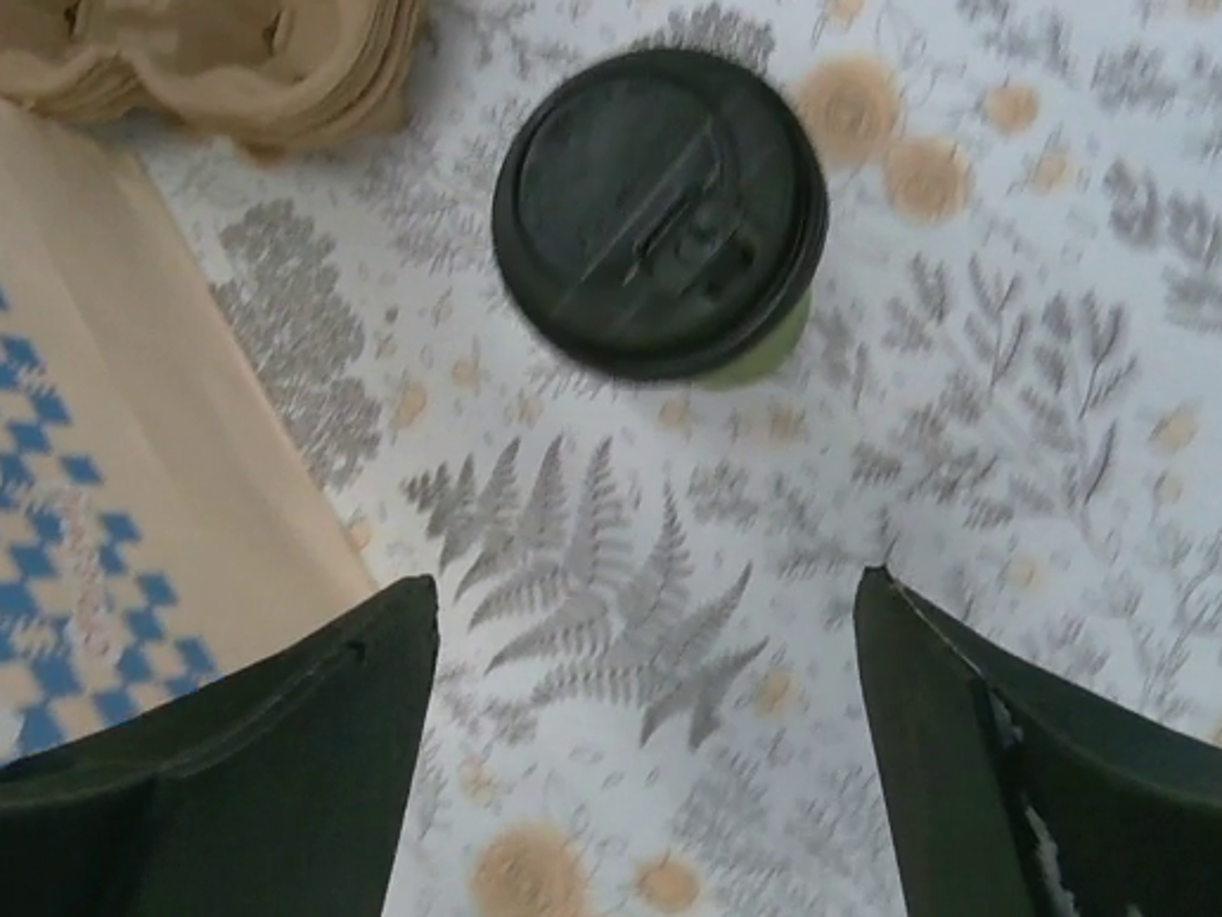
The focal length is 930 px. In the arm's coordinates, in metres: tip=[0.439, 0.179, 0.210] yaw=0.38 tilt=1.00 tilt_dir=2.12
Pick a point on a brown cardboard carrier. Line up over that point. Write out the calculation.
Brown cardboard carrier: at (252, 17)
Spot straight below the gripper: (785, 585)
Error right in the image ≈ -0.206 m
Error up in the image ≈ 0.226 m
Image right, in the arm's axes = (cos(yaw), sin(yaw)) = (cos(0.38), sin(0.38)) = (0.929, 0.371)
Image up, in the arm's axes = (-sin(yaw), cos(yaw)) = (-0.371, 0.929)
Move = error right × image right + error up × image up = -0.206 × (0.929, 0.371) + 0.226 × (-0.371, 0.929) = (-0.275, 0.134) m
Goal = tip + move = (0.439, 0.179) + (-0.275, 0.134) = (0.164, 0.313) m
Distance to move = √((-0.275)² + 0.134²) = 0.306 m
Lined up to begin with (within 0.02 m)? 0.306 ≥ 0.02, so no
